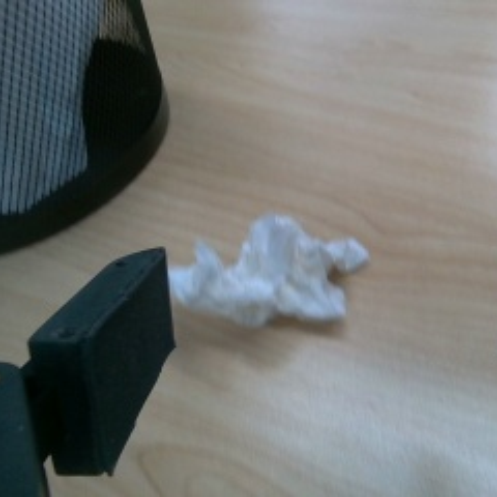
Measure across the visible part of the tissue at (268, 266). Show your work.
Actual size ≈ 4.2 cm
Endpoints: (249, 325), (285, 215)
Apparent size = √((285 - 249)² + (325 - 215)²) = 116 px
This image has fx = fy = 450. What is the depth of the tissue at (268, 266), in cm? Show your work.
Depth = focal length × actual size / apparent size = 450 × 4.2 / 116 = 16.3 cm
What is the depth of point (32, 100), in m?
0.19
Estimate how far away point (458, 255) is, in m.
0.18
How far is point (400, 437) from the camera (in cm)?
14.0
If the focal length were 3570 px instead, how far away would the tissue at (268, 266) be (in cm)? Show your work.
Depth = focal length × actual size / apparent size = 3570 × 4.2 / 116 = 129.3 cm
